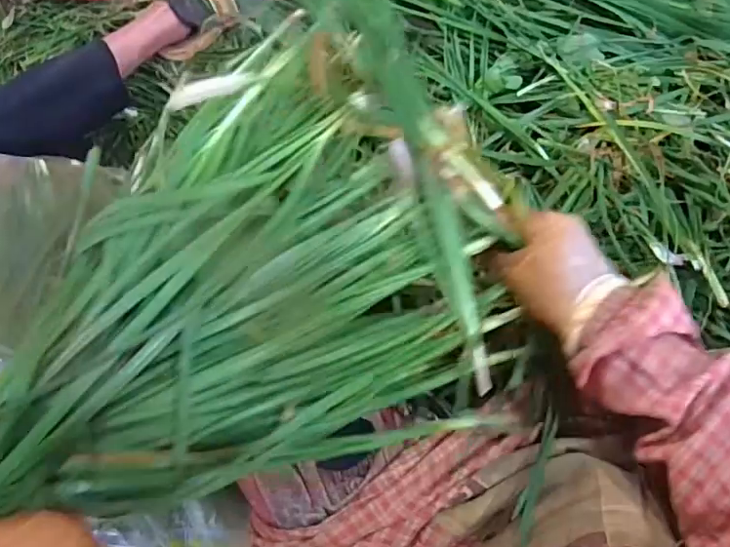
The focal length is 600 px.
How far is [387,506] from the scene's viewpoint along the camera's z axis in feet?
1.148

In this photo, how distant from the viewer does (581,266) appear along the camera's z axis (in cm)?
34.4

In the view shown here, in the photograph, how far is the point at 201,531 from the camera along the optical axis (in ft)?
1.900

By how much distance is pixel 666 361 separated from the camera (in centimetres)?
30.1

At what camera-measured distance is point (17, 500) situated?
9.71 inches

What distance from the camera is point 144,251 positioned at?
0.995 ft

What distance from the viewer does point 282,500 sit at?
1.176 feet

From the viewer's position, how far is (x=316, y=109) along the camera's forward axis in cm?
37.7
